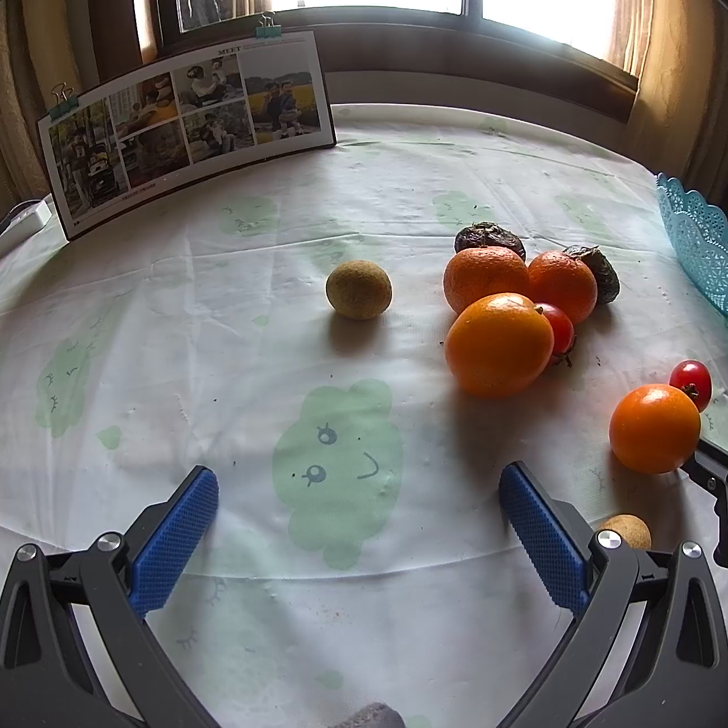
Q: Leave the leftmost of the two items and take the other. Which one gets taken, the red tomato located at (562,327) or the small tan-brown round fruit located at (360,292)?
A: the red tomato
Q: If the arms must not cross, with one working from the image's left and the other from its right, which object goes to the left arm, the small tan-brown round fruit located at (360,292) or the red tomato located at (562,327)?
A: the small tan-brown round fruit
Q: Suppose a fan blew on the orange located at (500,345) from the side that faces away from the centre of the picture. Which way would it get pushed, left or right?
A: left
Q: Splitting the image down the middle and listing items per half, on which half's list, right or left, does the orange located at (500,345) not appear?
A: left
